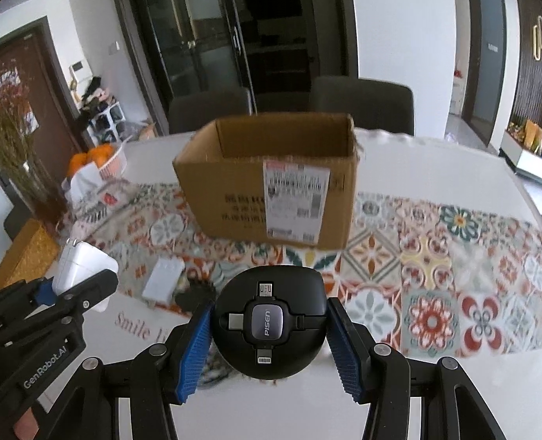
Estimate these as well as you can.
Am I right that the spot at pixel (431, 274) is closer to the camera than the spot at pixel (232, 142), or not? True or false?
true
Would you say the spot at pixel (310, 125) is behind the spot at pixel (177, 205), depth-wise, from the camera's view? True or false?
false
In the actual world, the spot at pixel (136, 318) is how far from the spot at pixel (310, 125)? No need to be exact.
about 41 centimeters
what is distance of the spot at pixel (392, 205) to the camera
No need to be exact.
about 40 centimeters
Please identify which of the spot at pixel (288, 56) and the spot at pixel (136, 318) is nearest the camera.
the spot at pixel (136, 318)
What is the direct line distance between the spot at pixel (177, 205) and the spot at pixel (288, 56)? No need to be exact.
about 321 centimeters
